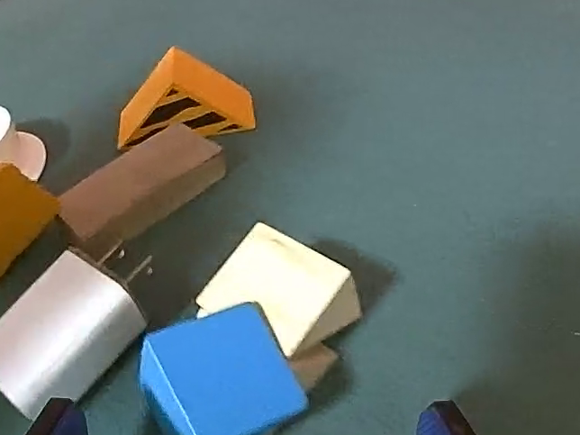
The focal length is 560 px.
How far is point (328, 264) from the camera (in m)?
0.135
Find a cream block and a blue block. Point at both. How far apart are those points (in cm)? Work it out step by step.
Cream block: at (283, 284), depth ≈ 13.6 cm
Blue block: at (220, 386), depth ≈ 11.8 cm
Difference across the image ≈ 2.6 cm
Depth difference = 13.6 - 11.8 = 1.8 cm
Total distance = sqrt(difference across the image^2 + depth difference^2) = sqrt(2.6^2 + 1.8^2) = 3.2 cm
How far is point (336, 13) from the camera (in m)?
0.289
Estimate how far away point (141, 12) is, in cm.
32.2
